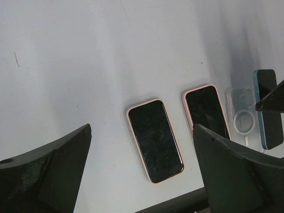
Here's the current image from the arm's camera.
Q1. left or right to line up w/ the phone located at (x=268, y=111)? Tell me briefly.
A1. My answer: right.

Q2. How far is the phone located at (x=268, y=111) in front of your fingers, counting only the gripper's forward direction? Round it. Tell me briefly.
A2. Something like 10 cm.

